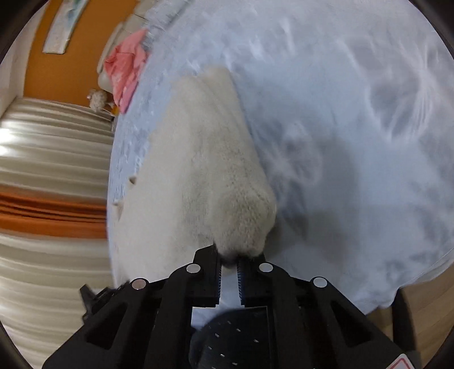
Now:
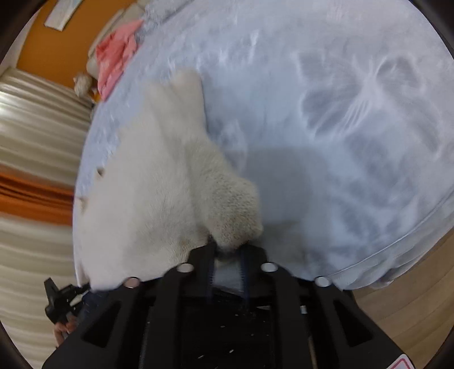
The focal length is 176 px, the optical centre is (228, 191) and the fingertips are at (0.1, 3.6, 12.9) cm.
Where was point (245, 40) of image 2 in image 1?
[277, 29]
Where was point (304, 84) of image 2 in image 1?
[364, 77]
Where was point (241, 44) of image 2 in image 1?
[273, 34]
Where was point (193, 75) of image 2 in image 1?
[224, 74]
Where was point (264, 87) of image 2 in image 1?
[319, 80]
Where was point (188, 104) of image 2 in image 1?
[226, 103]
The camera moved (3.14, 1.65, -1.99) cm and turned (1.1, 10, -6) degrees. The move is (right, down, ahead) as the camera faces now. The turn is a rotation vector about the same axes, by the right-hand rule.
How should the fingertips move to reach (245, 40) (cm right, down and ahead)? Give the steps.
In image 1: (277, 29)
Lens distortion: too large to triangulate
Depth by eye ~ 17.8 cm
Right of the camera ~ 2.5 cm
Down from the camera ~ -21.1 cm
From the fingertips = (right, down, depth) - fingertips = (2.5, -21.1, 17.8) - (0.1, 3.6, 12.9) = (2.4, -24.7, 4.9) cm
If I closed now, would that point be between the fingertips? no
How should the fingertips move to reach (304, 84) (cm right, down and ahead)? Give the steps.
In image 1: (364, 77)
Lens distortion: too large to triangulate
Depth by eye ~ 11.9 cm
Right of the camera ~ 6.5 cm
Down from the camera ~ -9.1 cm
From the fingertips = (right, down, depth) - fingertips = (6.5, -9.1, 11.9) - (0.1, 3.6, 12.9) = (6.4, -12.7, -1.0) cm
If I closed now, would that point be between the fingertips? no
